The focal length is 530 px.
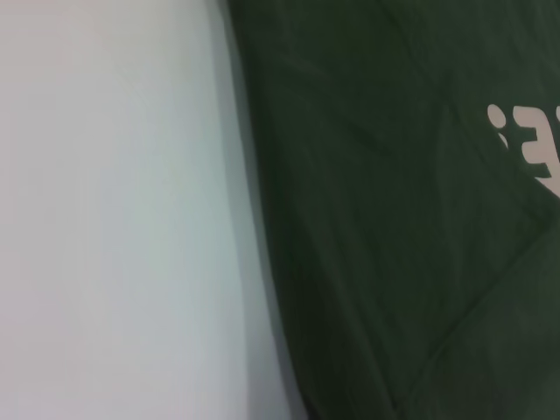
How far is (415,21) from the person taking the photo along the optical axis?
0.261m

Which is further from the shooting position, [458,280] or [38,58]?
[458,280]

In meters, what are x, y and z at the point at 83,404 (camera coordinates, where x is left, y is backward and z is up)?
(0.053, -0.150, -0.053)

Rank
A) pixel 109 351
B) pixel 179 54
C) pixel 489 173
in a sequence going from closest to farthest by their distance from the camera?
pixel 109 351 → pixel 179 54 → pixel 489 173

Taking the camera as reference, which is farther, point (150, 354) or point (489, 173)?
point (489, 173)

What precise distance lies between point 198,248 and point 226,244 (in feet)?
0.034

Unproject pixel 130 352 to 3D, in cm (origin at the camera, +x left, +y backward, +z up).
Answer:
(4.2, -15.9, -4.1)

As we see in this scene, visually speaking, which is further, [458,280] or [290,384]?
[458,280]

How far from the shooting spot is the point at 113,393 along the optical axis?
0.154 m

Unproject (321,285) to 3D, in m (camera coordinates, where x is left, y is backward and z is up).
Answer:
(-0.017, -0.189, -0.026)

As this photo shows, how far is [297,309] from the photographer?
18.7 cm

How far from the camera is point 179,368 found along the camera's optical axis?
0.542ft

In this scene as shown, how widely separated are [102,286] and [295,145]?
0.280ft

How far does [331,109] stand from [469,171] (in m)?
0.080

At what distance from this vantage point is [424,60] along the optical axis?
0.846 feet

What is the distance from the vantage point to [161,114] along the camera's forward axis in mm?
184

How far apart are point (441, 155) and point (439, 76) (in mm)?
43

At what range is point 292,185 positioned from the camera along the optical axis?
0.637 ft

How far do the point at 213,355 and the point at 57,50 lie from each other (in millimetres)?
109

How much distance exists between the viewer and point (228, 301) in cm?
17.9

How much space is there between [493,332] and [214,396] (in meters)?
0.129

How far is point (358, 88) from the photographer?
22.9 cm

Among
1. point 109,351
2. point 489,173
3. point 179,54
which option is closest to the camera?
point 109,351
